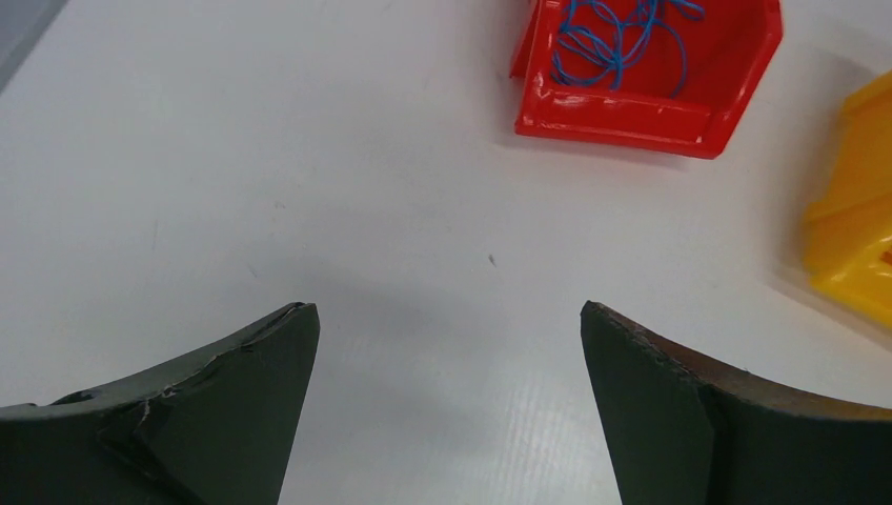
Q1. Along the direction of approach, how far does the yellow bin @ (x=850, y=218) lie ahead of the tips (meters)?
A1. Around 0.096 meters

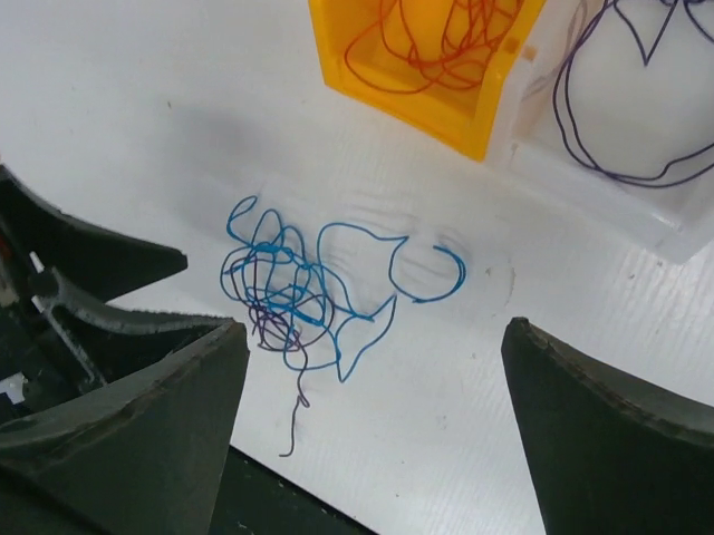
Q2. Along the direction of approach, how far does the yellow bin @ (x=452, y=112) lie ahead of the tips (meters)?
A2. Around 0.164 meters

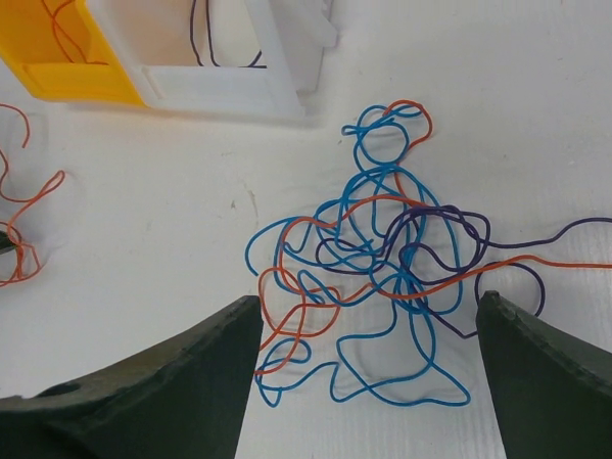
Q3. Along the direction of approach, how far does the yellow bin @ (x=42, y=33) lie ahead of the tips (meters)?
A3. Around 0.251 meters

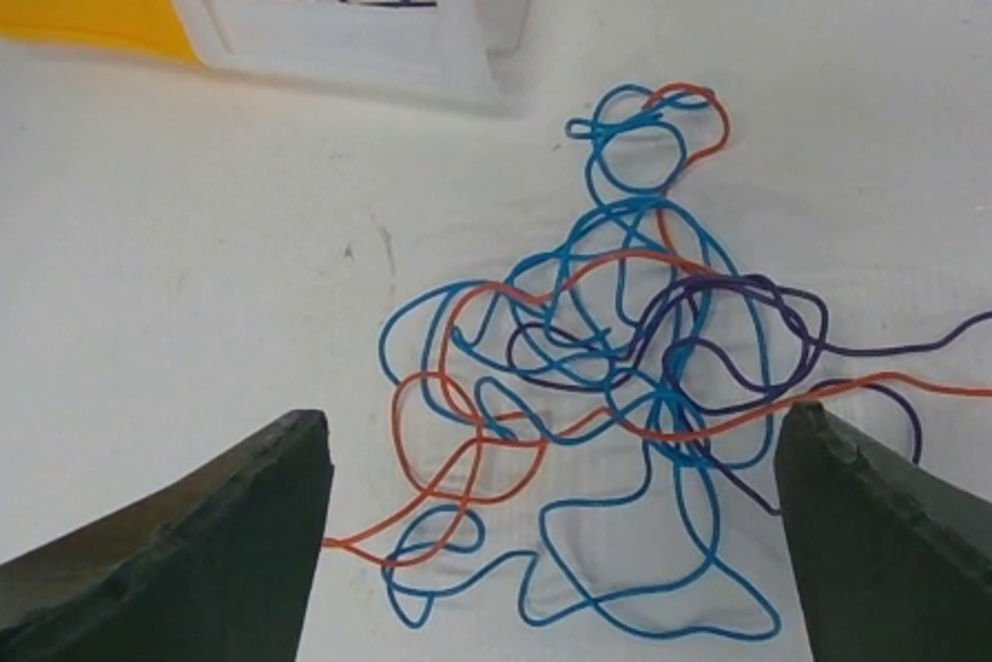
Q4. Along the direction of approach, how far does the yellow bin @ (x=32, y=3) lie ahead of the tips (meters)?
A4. Around 0.244 meters

